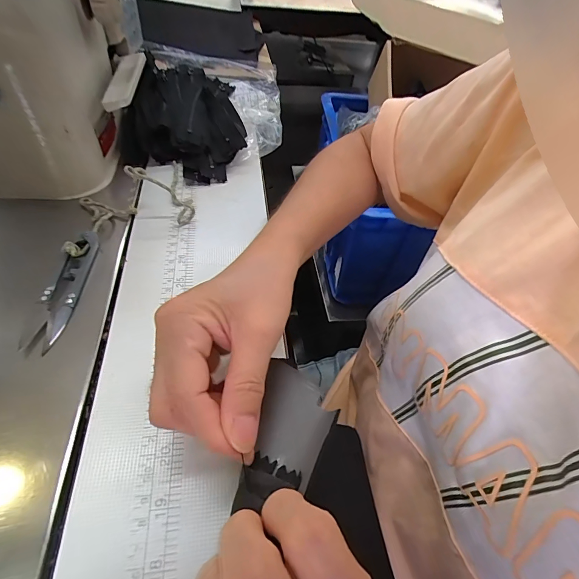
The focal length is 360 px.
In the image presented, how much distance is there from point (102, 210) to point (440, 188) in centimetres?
27.8

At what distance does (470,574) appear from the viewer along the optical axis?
17.2 cm

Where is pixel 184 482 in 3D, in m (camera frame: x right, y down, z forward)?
(-0.056, 0.103, 0.191)

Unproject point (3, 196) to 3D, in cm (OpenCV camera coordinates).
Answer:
(-25.1, -8.1, 31.2)

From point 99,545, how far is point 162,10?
69.9cm

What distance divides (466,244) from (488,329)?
0.164 feet

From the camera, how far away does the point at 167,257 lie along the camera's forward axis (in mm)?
291

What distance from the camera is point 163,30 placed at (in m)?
0.598

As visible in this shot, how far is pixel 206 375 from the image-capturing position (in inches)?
6.44

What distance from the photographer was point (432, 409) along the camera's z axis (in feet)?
0.650

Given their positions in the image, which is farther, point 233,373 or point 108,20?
point 108,20

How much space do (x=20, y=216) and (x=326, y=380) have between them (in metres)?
0.354

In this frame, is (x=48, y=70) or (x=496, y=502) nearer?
(x=496, y=502)

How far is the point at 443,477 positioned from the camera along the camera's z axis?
0.626ft

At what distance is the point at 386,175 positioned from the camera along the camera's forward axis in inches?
11.87

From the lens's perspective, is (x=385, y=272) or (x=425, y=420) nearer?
(x=425, y=420)

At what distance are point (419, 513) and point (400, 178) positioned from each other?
0.793ft

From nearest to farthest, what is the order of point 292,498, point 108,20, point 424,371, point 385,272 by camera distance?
point 292,498 → point 424,371 → point 108,20 → point 385,272

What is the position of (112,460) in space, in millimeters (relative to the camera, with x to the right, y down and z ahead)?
(-96, 93, 193)

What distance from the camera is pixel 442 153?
0.848ft

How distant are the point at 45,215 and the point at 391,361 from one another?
324mm

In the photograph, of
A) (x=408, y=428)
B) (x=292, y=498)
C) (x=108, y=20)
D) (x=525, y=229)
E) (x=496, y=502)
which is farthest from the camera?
(x=108, y=20)

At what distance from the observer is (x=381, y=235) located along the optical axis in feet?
1.607
